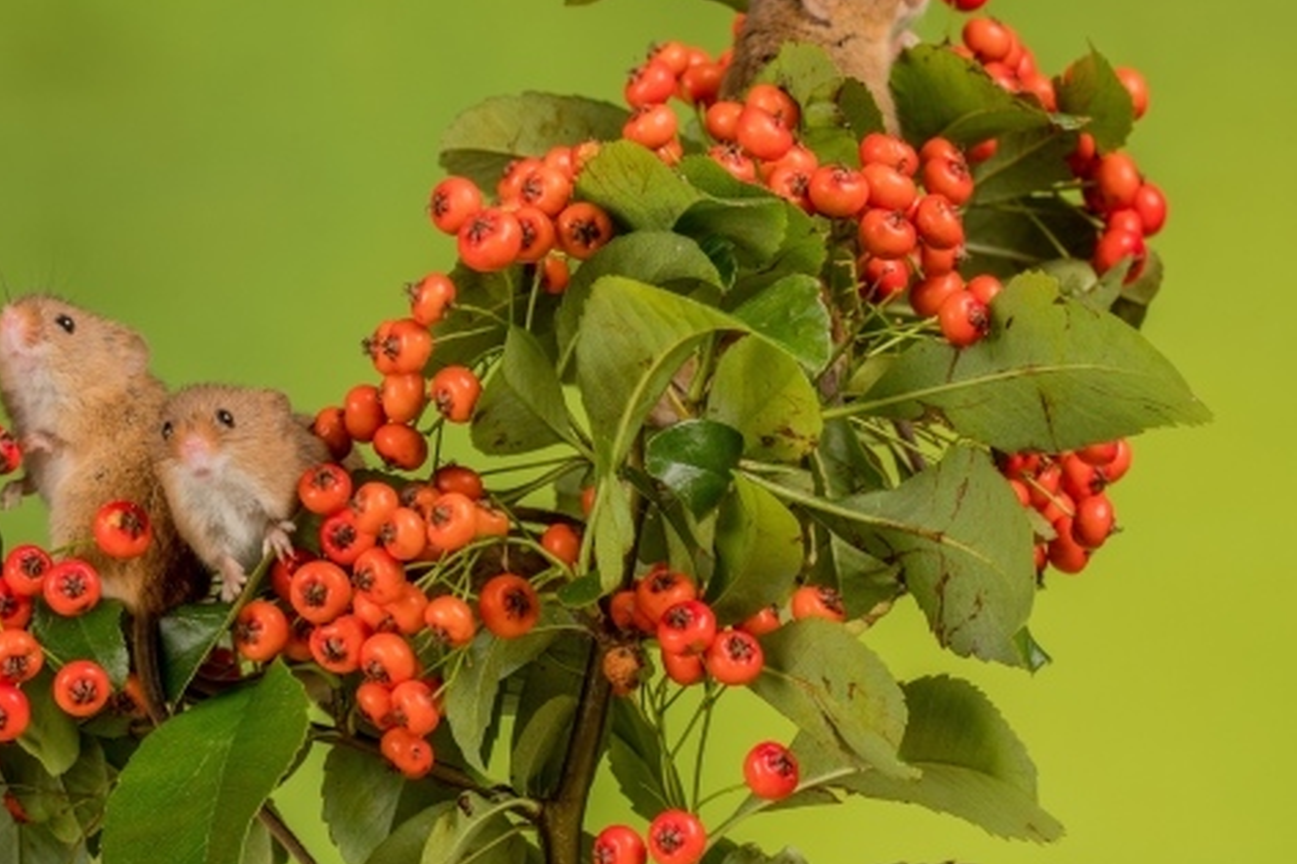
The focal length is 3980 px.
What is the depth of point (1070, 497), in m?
0.530
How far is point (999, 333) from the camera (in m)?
0.492
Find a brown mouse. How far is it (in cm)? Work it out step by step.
Pixel: (97, 448)
Opposite edges: (37, 294), (157, 706)
Size in the image = sqrt((157 - 37)**2 + (706 - 294)**2) = 429 px
True size ~ 5.4 cm
Depth = focal length * true size / size in the image = 3980 * 5.4 / 429 = 50.1 cm
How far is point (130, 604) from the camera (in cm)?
49.0
